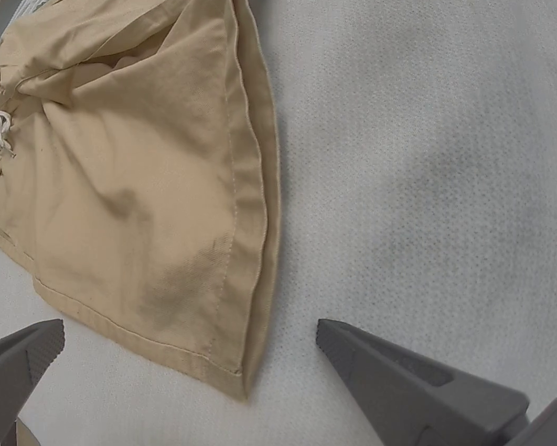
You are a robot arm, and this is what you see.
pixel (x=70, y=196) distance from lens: 0.171 m
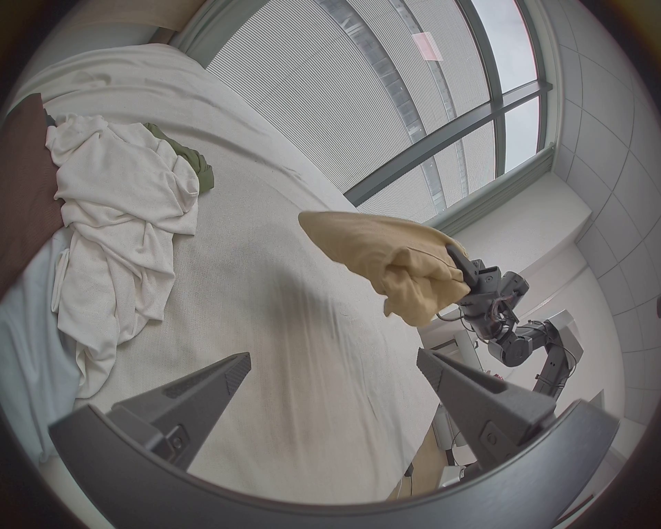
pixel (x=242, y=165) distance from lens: 0.368 m
